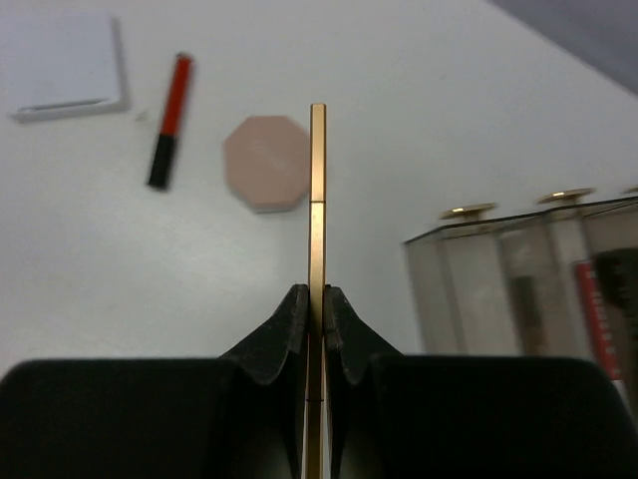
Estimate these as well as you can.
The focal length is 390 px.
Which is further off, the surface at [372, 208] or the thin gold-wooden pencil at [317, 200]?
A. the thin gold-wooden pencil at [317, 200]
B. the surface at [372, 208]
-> B
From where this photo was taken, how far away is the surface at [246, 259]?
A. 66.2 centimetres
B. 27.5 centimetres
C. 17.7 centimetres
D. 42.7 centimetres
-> B
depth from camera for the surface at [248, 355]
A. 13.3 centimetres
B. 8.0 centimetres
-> B
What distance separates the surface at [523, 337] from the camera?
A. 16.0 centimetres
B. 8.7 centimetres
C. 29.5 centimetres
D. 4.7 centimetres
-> C
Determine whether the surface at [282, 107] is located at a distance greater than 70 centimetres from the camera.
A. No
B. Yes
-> A
